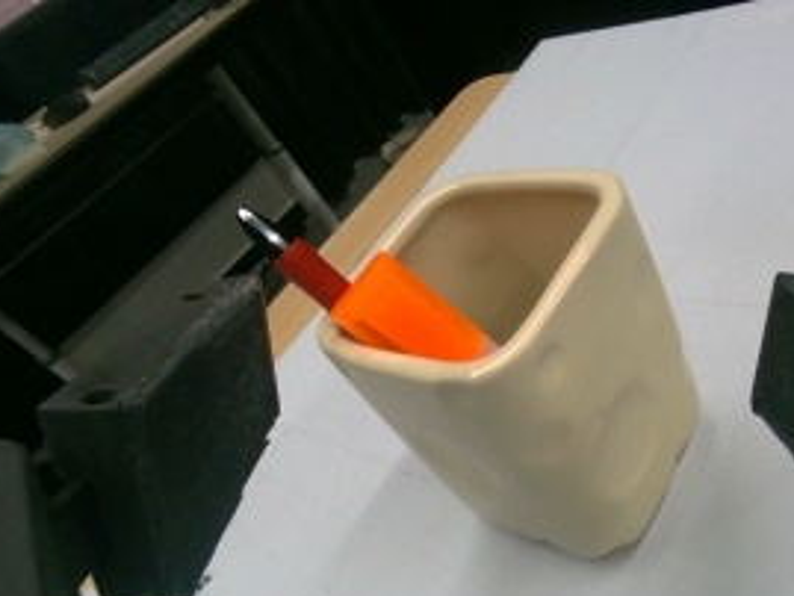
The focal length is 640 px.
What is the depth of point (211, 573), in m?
0.301
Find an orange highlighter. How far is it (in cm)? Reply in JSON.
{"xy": [385, 308], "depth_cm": 17.6}
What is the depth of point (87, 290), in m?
1.447
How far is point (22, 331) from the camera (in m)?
1.340
